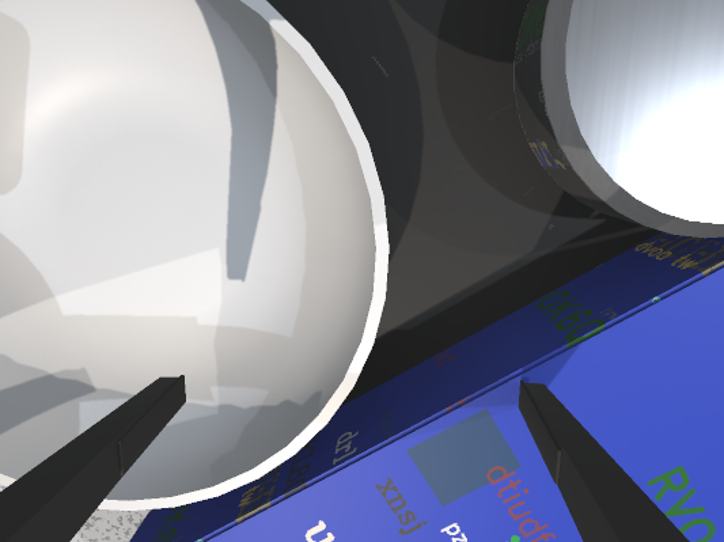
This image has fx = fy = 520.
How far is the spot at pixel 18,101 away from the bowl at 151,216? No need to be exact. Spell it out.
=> Four centimetres
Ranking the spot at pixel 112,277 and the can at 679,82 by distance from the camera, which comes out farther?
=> The spot at pixel 112,277
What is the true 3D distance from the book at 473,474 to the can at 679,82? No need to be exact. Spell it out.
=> Ten centimetres
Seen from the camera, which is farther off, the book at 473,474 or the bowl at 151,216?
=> The bowl
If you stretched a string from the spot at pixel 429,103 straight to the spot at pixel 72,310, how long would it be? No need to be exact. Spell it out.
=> Twelve centimetres
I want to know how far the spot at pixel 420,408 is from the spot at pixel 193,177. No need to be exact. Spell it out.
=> Nine centimetres
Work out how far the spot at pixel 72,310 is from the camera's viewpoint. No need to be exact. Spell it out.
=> Sixteen centimetres
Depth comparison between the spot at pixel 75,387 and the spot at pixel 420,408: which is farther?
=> The spot at pixel 75,387
